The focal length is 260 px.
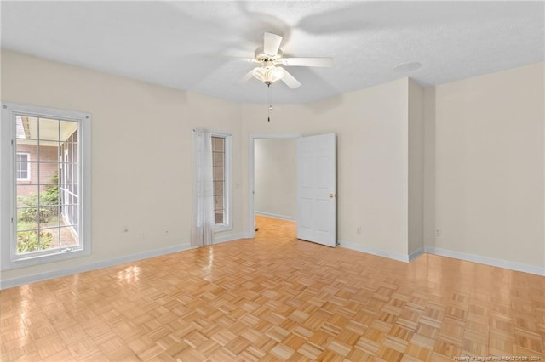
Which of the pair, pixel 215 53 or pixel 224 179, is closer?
pixel 215 53

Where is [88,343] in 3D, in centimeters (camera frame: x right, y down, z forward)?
(-145, 128, 208)

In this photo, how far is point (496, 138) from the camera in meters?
3.70

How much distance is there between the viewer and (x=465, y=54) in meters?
3.10

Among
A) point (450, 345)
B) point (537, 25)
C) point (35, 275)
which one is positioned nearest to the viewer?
point (450, 345)

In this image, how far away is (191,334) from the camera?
219 centimetres

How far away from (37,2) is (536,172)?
5.63 metres

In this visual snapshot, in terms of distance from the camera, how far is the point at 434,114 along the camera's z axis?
4.23 meters

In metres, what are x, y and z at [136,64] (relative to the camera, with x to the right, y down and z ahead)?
(-1.74, -1.50, 3.38)

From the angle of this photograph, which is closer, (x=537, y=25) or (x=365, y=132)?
(x=537, y=25)

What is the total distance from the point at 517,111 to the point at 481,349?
3184mm

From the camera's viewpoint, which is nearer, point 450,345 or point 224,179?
point 450,345

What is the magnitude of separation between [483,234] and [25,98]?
247 inches

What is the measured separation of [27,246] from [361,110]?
510 cm

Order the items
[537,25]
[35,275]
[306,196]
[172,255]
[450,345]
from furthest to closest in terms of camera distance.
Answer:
[306,196] > [172,255] > [35,275] > [537,25] > [450,345]

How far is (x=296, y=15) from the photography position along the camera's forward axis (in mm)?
2303

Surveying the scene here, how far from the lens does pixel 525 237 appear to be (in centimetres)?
351

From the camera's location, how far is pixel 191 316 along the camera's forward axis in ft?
8.06

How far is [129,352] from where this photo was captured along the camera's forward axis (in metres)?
1.98

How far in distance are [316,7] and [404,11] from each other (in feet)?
2.52

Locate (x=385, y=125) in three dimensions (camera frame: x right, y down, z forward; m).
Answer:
(1.77, -0.87, 4.15)

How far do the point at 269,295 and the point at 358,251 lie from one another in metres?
2.17

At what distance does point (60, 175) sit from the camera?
3566 millimetres
